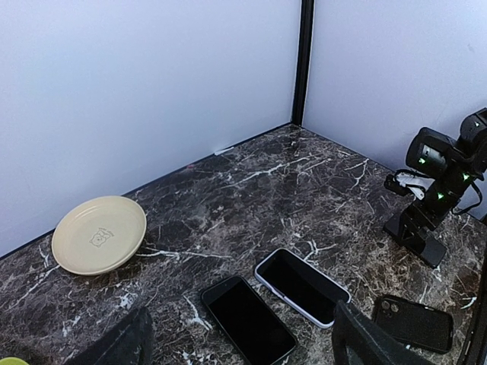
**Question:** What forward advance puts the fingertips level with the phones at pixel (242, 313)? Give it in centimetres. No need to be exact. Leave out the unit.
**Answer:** 17

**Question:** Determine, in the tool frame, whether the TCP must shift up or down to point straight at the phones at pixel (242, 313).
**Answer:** down

